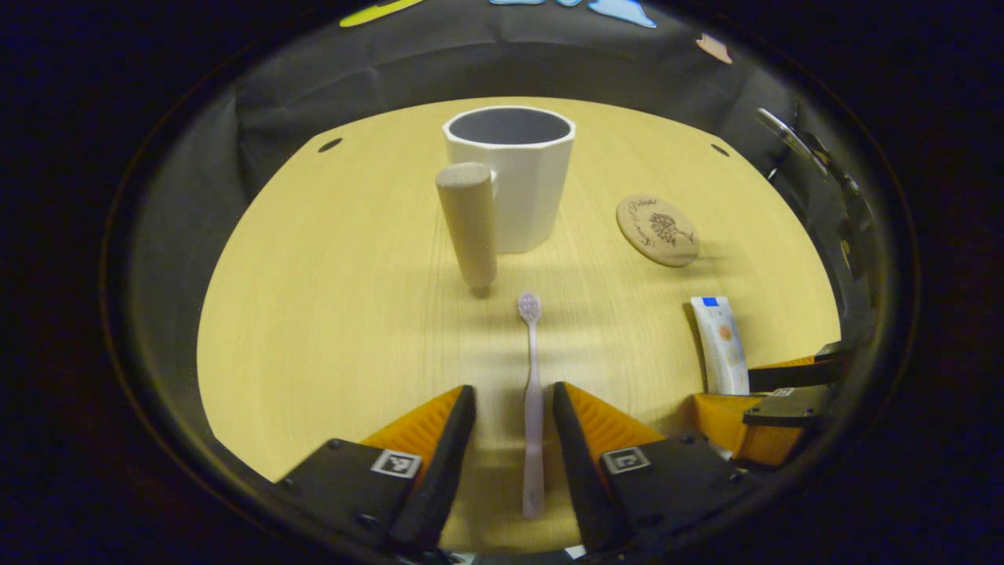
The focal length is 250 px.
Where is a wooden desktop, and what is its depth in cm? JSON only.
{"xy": [329, 314], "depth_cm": 17.9}
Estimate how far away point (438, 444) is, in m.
0.08
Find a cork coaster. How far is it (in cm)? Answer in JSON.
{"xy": [658, 231], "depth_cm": 21.3}
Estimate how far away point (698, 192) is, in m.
0.26
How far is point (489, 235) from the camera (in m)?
0.12
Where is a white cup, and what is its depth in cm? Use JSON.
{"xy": [518, 176], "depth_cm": 13.1}
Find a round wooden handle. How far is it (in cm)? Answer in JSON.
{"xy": [467, 224], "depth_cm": 10.8}
